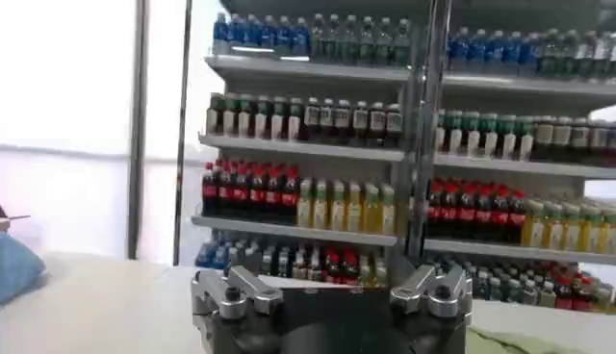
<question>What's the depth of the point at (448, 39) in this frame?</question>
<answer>Maybe 1.35 metres.</answer>
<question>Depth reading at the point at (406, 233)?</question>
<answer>Roughly 1.26 metres.</answer>
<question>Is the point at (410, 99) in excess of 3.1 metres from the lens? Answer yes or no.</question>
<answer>no</answer>
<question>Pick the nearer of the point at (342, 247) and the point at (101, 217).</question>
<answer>The point at (342, 247) is nearer the lens.</answer>
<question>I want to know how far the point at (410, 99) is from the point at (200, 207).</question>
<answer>It's about 1.02 metres.</answer>
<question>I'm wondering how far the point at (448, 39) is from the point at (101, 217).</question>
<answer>I'd say 2.22 metres.</answer>
